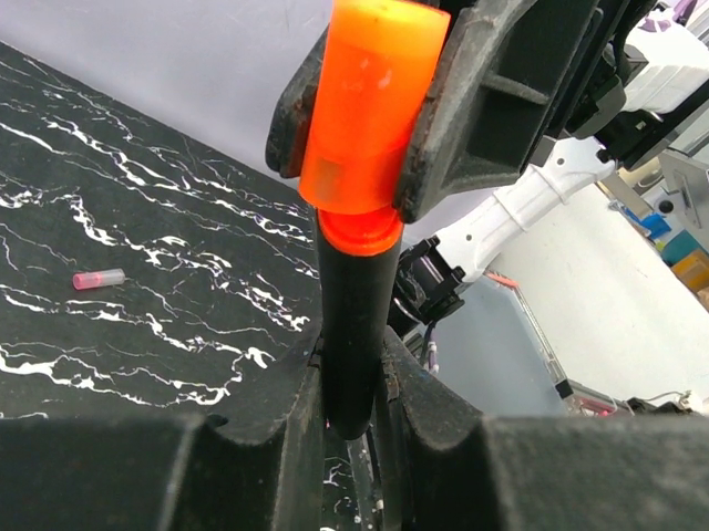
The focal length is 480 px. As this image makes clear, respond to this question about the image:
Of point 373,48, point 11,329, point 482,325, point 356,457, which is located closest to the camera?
point 373,48

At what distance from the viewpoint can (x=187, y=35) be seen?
1.990 feet

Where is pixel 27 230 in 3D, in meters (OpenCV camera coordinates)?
(-0.272, -0.029, 0.398)

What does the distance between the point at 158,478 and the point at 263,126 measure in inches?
28.24

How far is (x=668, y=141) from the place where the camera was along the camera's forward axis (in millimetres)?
449

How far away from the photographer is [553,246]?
2.701 m

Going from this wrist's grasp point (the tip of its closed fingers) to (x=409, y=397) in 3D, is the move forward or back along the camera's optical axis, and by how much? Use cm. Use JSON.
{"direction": "back", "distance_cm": 6.5}

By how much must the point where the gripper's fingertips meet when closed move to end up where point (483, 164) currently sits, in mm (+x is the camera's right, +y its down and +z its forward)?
(35, -46, -24)

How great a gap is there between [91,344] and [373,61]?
37.7 centimetres

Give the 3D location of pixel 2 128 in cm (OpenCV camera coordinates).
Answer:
(-33.3, -12.9, 45.2)

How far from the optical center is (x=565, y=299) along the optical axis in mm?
2500

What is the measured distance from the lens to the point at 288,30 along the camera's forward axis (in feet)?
2.041

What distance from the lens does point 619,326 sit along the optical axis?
2.209 meters

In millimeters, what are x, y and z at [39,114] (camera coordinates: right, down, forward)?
(-327, -157, 496)

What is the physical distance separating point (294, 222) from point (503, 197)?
30.0 centimetres

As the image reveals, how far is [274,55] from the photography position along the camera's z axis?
641 millimetres

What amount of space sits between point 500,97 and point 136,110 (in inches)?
24.56

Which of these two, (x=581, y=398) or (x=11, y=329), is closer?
(x=11, y=329)

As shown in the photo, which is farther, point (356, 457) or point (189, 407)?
point (356, 457)

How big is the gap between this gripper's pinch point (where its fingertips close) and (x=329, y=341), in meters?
0.044

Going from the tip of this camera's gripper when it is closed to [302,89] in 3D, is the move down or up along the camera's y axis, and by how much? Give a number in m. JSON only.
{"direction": "up", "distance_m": 0.048}

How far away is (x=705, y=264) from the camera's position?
7.113 feet

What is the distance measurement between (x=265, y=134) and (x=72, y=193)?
1.036 ft

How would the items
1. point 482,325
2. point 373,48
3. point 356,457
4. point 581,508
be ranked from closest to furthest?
point 581,508 → point 373,48 → point 356,457 → point 482,325

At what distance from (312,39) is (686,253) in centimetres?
232.2

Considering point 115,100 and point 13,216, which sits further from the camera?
point 115,100

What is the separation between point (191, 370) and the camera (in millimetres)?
412
